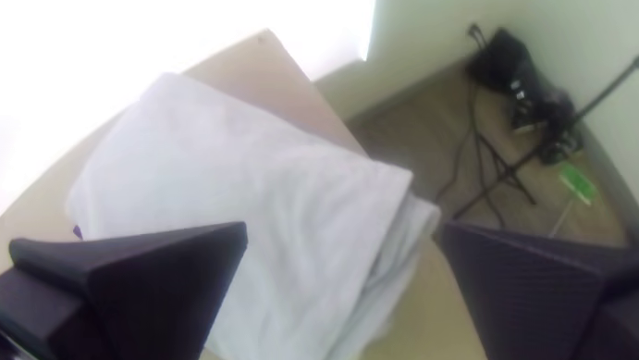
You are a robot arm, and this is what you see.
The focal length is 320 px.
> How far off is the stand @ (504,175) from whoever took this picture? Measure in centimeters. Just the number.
112.0
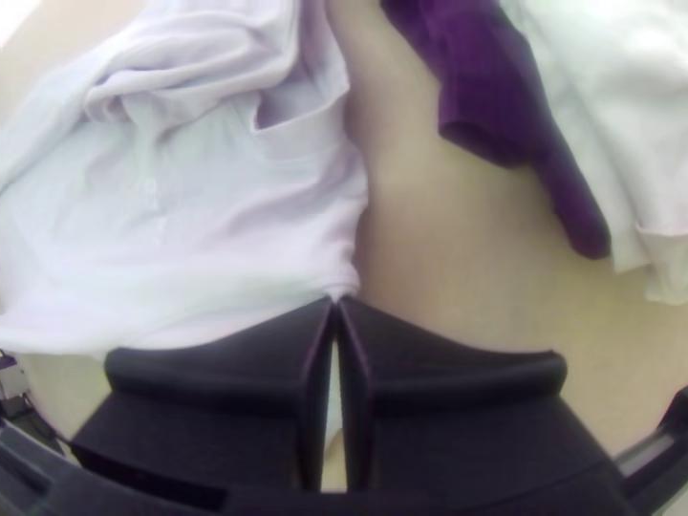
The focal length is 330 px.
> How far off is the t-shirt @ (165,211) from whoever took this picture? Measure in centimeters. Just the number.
20.3
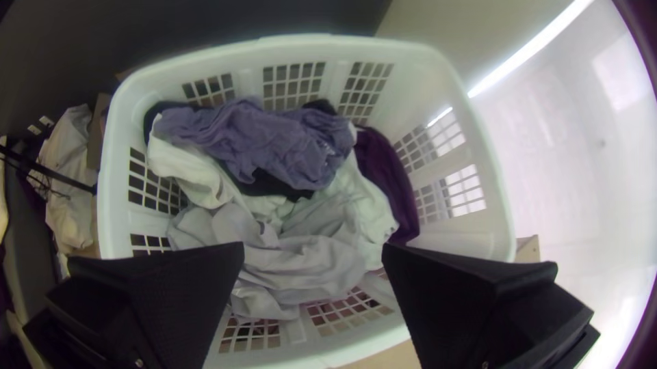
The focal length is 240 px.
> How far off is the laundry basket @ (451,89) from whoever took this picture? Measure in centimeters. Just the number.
34.7
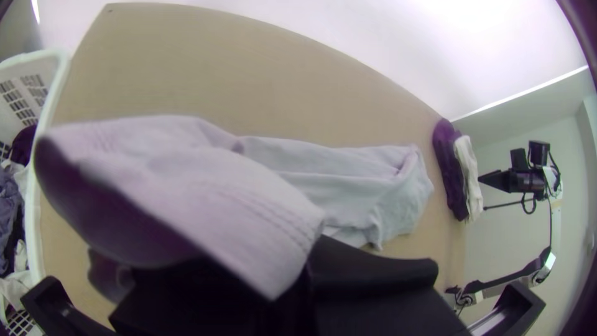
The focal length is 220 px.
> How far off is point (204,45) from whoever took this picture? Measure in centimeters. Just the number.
26.7
